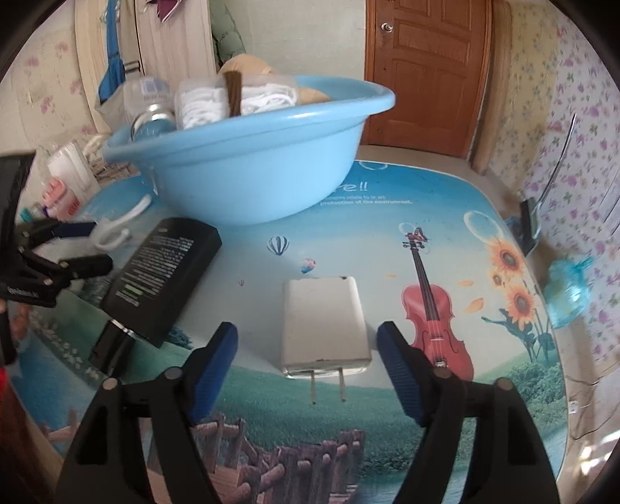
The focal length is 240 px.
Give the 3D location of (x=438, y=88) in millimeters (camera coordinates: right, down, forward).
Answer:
(867, -1136, 1075)

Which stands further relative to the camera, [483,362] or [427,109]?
[427,109]

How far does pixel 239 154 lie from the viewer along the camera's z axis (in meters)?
0.110

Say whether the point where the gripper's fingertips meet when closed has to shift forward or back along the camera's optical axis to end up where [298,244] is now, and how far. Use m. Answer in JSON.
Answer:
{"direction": "forward", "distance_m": 0.038}

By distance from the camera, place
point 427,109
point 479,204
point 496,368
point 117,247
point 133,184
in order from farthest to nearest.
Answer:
point 427,109
point 133,184
point 479,204
point 117,247
point 496,368

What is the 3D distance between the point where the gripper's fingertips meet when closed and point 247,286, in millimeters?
46

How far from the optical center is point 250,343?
120mm

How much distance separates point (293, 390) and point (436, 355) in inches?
3.10

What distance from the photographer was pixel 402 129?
1.358m

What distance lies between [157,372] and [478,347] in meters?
0.189

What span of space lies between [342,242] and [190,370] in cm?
12.9

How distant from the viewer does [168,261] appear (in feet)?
0.421

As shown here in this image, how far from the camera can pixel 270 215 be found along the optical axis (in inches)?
6.45

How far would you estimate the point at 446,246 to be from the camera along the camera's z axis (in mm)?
164

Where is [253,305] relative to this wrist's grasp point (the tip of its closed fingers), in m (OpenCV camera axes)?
(-0.032, -0.011, 0.006)

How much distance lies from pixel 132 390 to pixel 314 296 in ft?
0.298

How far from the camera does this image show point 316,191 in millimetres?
165

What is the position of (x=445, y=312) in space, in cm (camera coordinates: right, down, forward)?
(8.6, 3.1, 12.7)

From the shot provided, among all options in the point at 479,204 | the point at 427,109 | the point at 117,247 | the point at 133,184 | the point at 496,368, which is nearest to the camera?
the point at 496,368

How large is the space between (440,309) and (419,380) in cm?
7.7

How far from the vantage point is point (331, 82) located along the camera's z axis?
216 millimetres

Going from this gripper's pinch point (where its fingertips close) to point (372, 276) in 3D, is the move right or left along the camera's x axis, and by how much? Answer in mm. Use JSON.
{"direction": "right", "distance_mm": 40}

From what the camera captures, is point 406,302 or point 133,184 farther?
point 133,184

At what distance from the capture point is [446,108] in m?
1.171

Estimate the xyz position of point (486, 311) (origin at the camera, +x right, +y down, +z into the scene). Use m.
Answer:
(0.121, 0.034, 0.124)

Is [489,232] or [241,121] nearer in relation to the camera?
[241,121]
